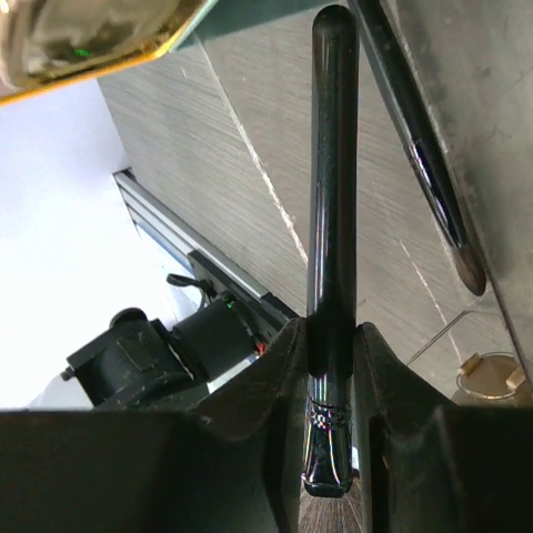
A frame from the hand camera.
Query: How far apart are the jaw tips and the black tube seen at (330,304)? Give it in metres.
Result: 0.022 metres
